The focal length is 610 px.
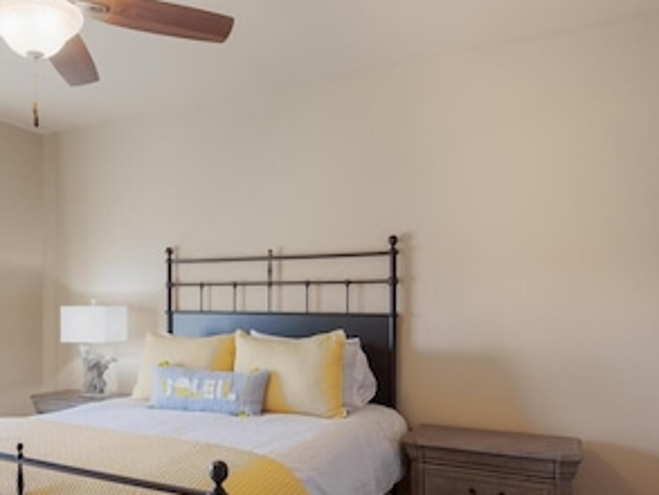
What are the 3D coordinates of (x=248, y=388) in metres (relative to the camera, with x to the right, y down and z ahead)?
(-0.43, 0.72, 3.06)

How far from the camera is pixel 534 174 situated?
11.6 feet

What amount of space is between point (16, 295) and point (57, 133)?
1351mm

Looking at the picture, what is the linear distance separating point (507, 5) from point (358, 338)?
181cm

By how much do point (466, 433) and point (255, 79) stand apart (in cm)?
239

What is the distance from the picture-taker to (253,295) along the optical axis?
4.00 metres

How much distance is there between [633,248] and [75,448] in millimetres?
2767

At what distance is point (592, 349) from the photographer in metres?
3.37

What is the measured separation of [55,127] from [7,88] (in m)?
0.83

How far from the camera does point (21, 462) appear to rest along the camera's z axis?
1763 mm

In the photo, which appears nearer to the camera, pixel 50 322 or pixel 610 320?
pixel 610 320

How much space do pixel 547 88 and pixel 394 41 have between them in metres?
0.81

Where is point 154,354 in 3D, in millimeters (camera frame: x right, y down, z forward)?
(-1051, 635, 3470)

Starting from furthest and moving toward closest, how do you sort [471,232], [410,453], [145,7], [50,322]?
[50,322] → [471,232] → [410,453] → [145,7]

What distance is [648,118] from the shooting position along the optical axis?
11.2 ft

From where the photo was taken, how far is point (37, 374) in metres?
4.45

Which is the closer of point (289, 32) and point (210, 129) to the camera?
point (289, 32)

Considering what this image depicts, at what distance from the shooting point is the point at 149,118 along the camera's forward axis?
14.4 feet

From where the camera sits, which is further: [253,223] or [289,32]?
[253,223]

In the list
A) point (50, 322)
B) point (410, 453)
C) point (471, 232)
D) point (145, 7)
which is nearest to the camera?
point (145, 7)

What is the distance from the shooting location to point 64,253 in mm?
4565

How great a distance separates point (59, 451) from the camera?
2.01 m

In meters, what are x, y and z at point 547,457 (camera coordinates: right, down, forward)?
(0.91, 0.93, 2.85)
